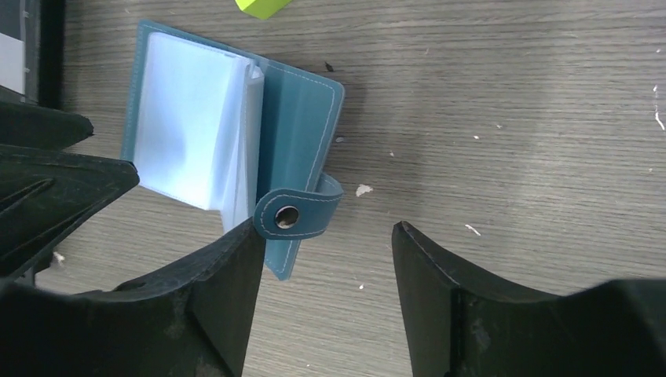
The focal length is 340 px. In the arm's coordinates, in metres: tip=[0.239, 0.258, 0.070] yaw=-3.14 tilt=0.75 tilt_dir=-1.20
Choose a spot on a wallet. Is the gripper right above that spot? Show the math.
Wallet: pixel (234, 114)
Going straight down, the gripper lands at: (327, 228)
Error right in the picture: about -0.070 m
Error up in the picture: about 0.049 m
Picture right, in the arm's axes = (cos(yaw), sin(yaw)) = (cos(-3.14), sin(-3.14)) = (-1.000, -0.002)
Picture up, in the arm's axes = (-sin(yaw), cos(yaw)) = (0.002, -1.000)
Move = error right * picture right + error up * picture up = -0.070 * (-1.000, -0.002) + 0.049 * (0.002, -1.000) = (0.070, -0.049) m
Target = tip + move = (0.239, 0.258) + (0.070, -0.049) = (0.309, 0.209) m
Length of the move = sqrt(0.070^2 + (-0.049)^2) = 0.085 m
Lined up (within 0.02 m)? 0.085 >= 0.02, so no
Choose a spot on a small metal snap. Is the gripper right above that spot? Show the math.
Small metal snap: pixel (287, 212)
Going straight down, the gripper lands at: (327, 228)
Error right in the picture: about -0.009 m
Error up in the picture: about 0.011 m
Picture right, in the arm's axes = (cos(yaw), sin(yaw)) = (cos(-3.14), sin(-3.14)) = (-1.000, -0.002)
Picture up, in the arm's axes = (-sin(yaw), cos(yaw)) = (0.002, -1.000)
Move = error right * picture right + error up * picture up = -0.009 * (-1.000, -0.002) + 0.011 * (0.002, -1.000) = (0.009, -0.011) m
Target = tip + move = (0.239, 0.258) + (0.009, -0.011) = (0.248, 0.247) m
Length of the move = sqrt(0.009^2 + (-0.011)^2) = 0.014 m
Lined up (within 0.02 m)? 0.014 < 0.02, so yes
